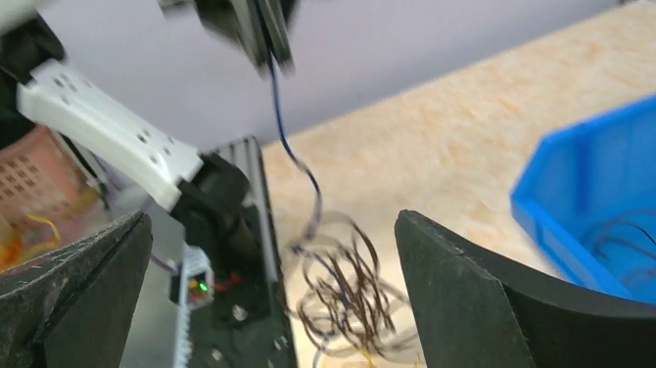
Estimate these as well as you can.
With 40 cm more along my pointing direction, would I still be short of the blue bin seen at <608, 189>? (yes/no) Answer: no
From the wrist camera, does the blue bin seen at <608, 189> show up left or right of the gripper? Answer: right
